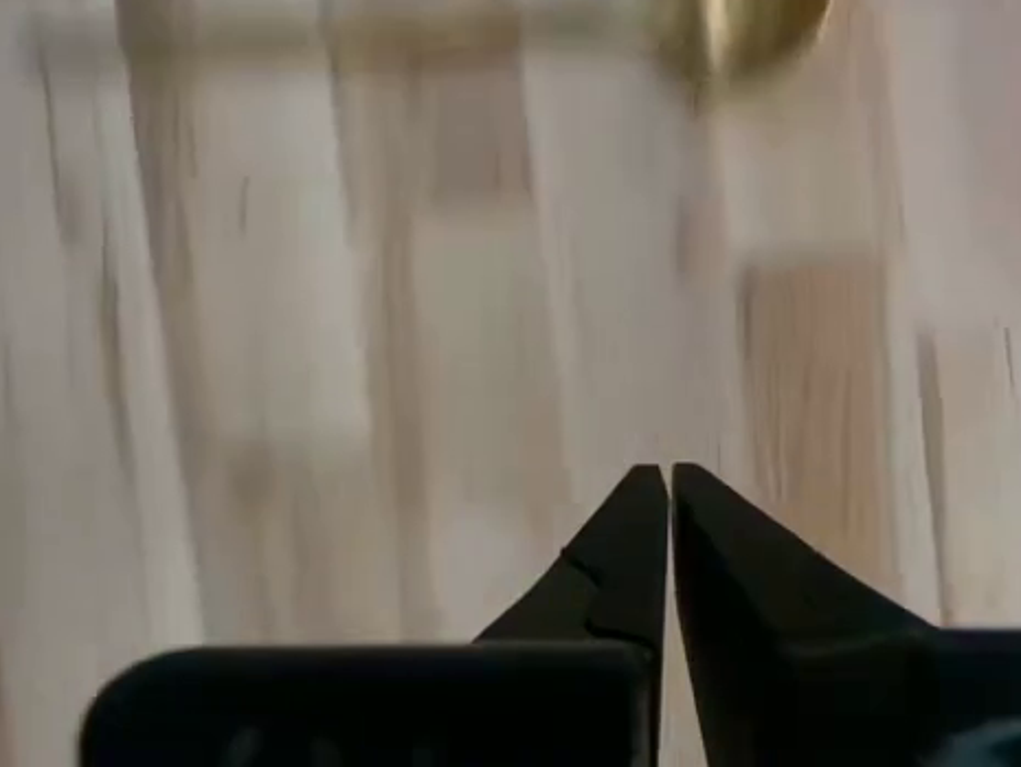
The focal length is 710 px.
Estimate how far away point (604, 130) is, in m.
0.171
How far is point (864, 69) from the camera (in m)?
0.177
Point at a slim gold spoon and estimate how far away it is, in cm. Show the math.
Location: (723, 27)
Endpoints: (36, 36), (815, 36)
Size in the image = 815 - 36 = 779 px
Physical size ~ 17.9 cm
Distance from the camera = focal length * physical size / size in the image = 710 * 17.9 / 779 = 16.3 cm
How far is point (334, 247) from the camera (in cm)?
16.6
